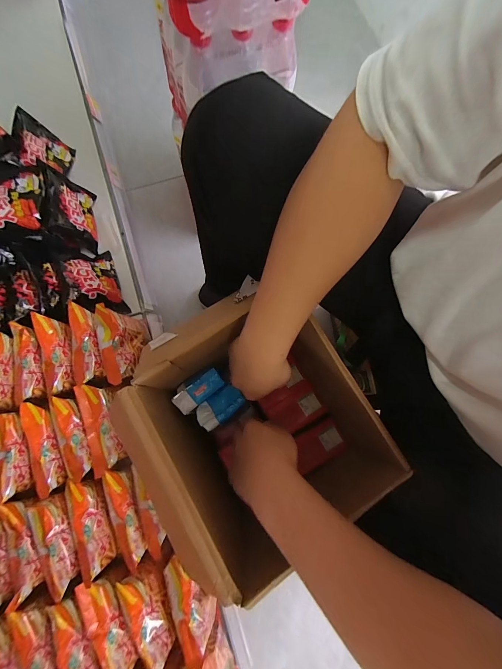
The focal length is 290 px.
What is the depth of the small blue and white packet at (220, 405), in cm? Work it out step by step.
Opposite edges: (199, 424), (241, 392)
Physical size ~ 9.1 cm
Size in the image = sqrt((241 - 199)**2 + (424 - 392)**2) = 53 px
Distance from the camera = focal length * physical size / size in the image = 290 * 9.1 / 53 = 49.8 cm
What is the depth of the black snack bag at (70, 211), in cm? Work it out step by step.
Opposite edges: (46, 168), (96, 254)
Physical size ~ 20.6 cm
Size in the image = sqrt((96 - 46)**2 + (254 - 168)**2) = 99 px
Distance from the camera = focal length * physical size / size in the image = 290 * 20.6 / 99 = 60.3 cm
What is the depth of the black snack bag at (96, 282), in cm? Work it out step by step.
Opposite edges: (62, 262), (130, 313)
Physical size ~ 17.2 cm
Size in the image = sqrt((130 - 62)**2 + (313 - 262)**2) = 85 px
Distance from the camera = focal length * physical size / size in the image = 290 * 17.2 / 85 = 58.7 cm
